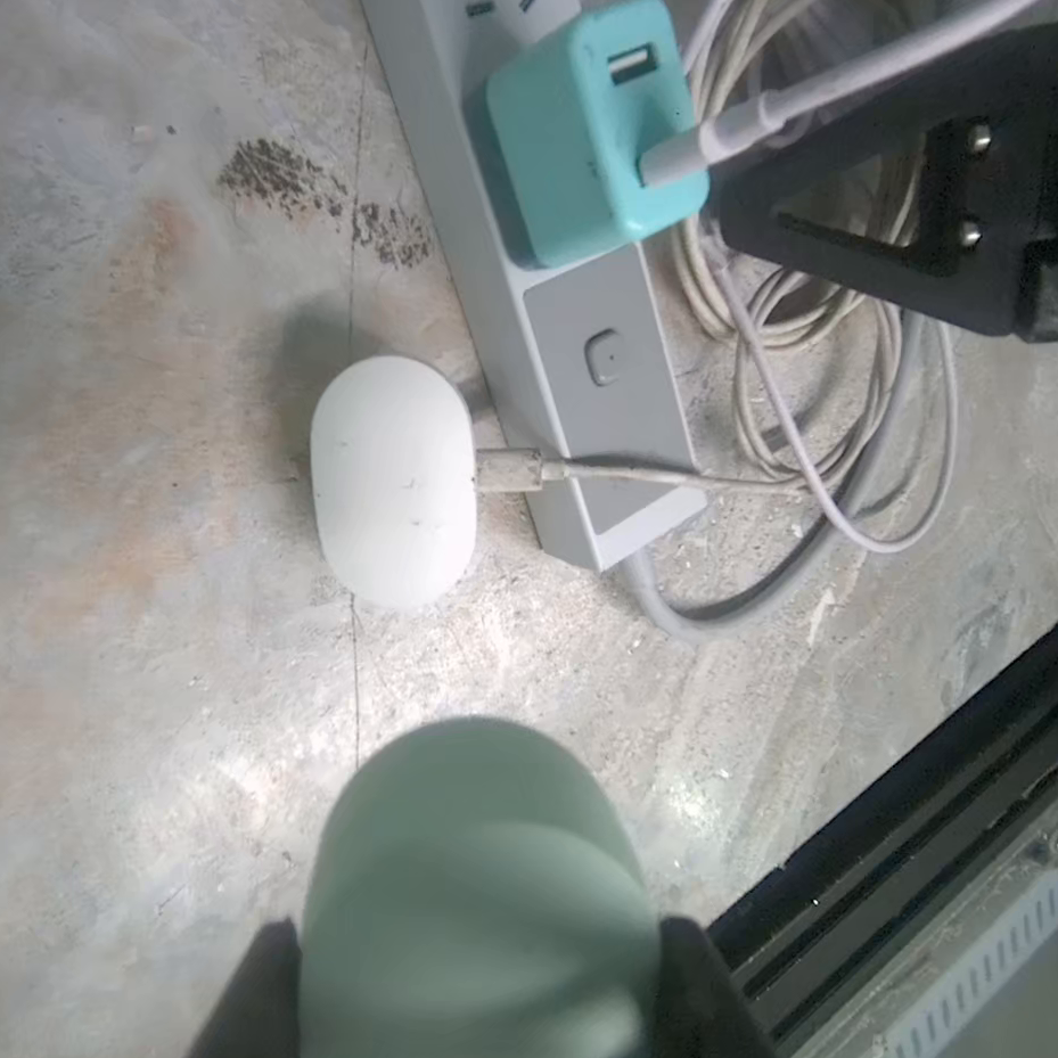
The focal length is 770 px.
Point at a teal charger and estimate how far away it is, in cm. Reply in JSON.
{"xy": [581, 137], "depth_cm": 15.3}
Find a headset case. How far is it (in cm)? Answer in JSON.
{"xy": [393, 478], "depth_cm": 18.4}
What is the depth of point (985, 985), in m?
0.373
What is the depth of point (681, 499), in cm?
22.7
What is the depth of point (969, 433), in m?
0.326
